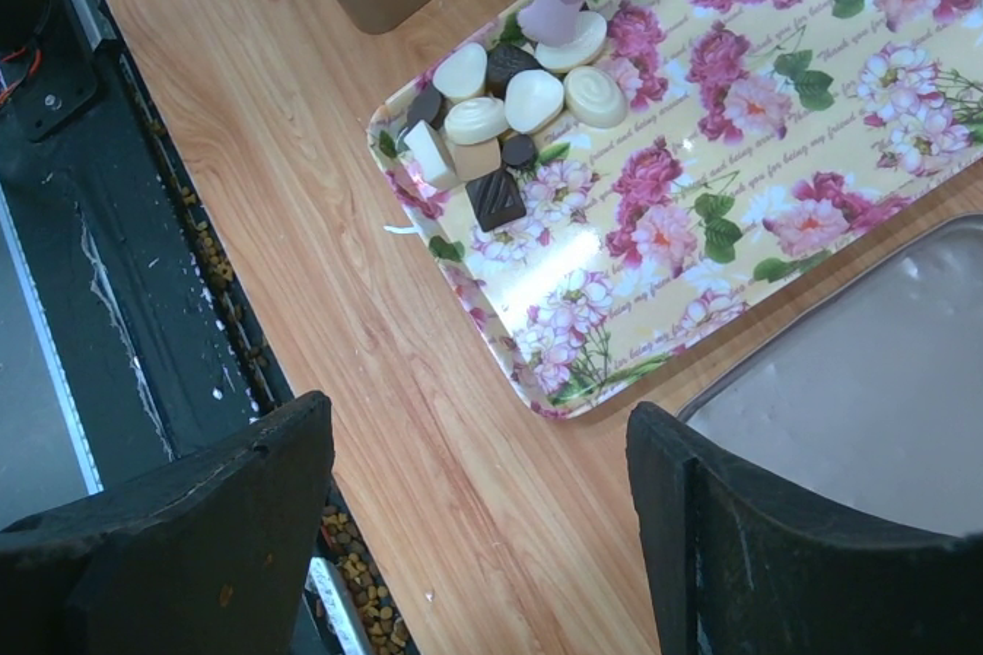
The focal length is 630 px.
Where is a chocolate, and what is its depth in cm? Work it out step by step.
Location: (498, 203)
Opposite edges: (485, 176), (506, 223)
Apparent size = √((506 − 485)² + (223 − 176)²) = 51 px
Real size ≈ 2.7 cm
Distance from the camera = focal length × real size / apparent size = 630 × 2.7 / 51 = 33.4 cm
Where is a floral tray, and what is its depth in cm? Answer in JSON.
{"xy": [820, 98], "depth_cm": 30.8}
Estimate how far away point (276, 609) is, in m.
0.111
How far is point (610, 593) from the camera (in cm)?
30.1
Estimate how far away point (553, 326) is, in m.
0.327
